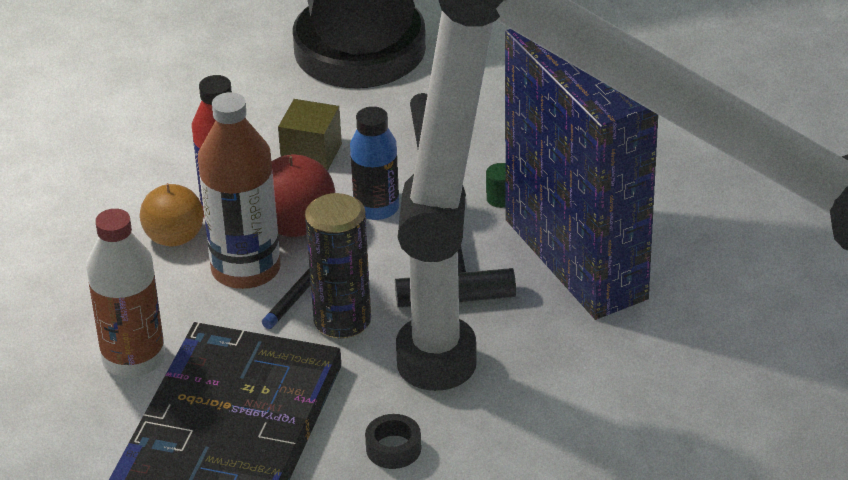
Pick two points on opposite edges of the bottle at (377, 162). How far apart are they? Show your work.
Real size ≈ 4.4 cm
Edge pixels: (351, 164), (397, 161)
Size in pixels = √((397 − 351)² + (164 − 161)²) = 46 px
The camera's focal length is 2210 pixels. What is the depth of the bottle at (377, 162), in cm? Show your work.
Distance from the camera = focal length × real size ÷ size in pixels = 2210 × 4.4 ÷ 46 = 211.4 cm
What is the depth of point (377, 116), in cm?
208.8
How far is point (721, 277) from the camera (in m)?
2.06
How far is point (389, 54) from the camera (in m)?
2.29
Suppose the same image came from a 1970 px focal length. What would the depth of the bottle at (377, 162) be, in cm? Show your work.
Distance from the camera = focal length × real size ÷ size in pixels = 1970 × 4.4 ÷ 46 = 188.4 cm
